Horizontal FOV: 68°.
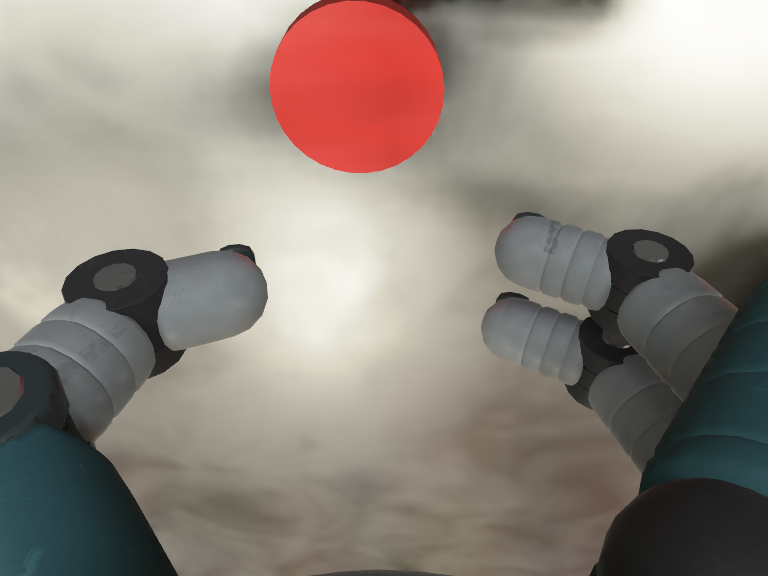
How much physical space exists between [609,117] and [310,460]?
22.4cm

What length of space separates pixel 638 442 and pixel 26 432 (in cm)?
10.6

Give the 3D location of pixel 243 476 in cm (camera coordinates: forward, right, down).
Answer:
(32.0, -7.9, 10.5)

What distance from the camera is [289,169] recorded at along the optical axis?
197 millimetres

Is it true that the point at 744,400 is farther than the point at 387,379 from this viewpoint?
No

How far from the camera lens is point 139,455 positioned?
1.012 feet

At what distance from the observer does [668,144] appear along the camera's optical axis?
190 mm

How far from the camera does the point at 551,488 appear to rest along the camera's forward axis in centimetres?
32.5

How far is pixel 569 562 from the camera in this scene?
38.2 cm

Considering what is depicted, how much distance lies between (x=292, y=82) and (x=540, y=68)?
7.5cm

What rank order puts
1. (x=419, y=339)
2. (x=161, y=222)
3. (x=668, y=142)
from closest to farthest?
(x=668, y=142)
(x=161, y=222)
(x=419, y=339)

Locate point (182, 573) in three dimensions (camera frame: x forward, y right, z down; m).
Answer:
(0.400, -0.141, 0.199)

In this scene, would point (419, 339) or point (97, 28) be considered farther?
point (419, 339)

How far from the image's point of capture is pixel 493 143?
19.0 cm

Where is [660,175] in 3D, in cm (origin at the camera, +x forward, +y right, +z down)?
(19.7, 9.5, -3.9)

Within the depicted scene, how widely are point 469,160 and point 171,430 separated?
206 millimetres

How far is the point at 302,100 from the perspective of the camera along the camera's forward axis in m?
0.17

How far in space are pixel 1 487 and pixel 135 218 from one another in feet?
0.48

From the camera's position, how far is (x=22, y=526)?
0.07m

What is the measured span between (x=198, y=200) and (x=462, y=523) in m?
0.26

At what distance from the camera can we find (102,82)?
7.04 inches

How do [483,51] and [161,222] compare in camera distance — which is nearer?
[483,51]

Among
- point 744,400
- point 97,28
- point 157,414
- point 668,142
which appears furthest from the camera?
point 157,414
